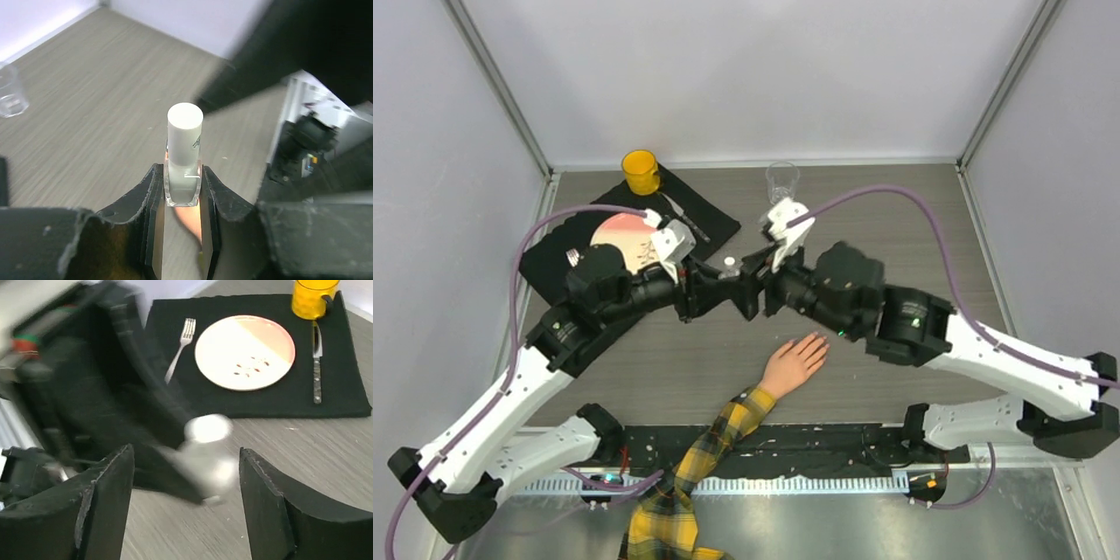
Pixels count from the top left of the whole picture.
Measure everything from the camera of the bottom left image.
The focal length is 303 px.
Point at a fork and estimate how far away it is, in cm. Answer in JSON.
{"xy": [186, 334], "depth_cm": 69.1}
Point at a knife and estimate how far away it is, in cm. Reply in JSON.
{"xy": [316, 363], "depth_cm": 60.6}
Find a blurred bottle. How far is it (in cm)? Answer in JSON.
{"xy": [210, 453], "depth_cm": 16.0}
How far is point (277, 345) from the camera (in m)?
0.64
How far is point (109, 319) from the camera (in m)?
0.14
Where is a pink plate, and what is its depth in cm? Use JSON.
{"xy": [244, 352], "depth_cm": 64.3}
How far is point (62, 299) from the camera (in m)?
0.13
